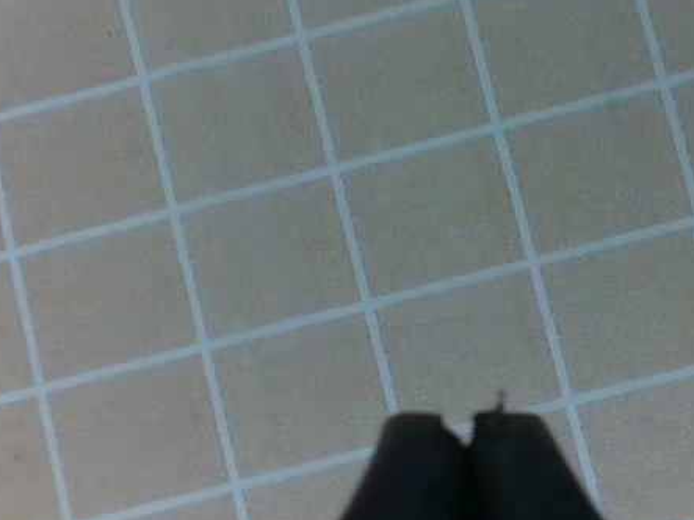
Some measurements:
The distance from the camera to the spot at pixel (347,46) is 40.0 cm.
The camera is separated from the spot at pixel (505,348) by 38.9 cm.
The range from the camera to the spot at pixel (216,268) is 40.2 cm.
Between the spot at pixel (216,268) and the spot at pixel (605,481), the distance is 12.3 cm.
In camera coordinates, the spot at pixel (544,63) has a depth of 39.2 cm.
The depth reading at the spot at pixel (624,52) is 38.8 cm.
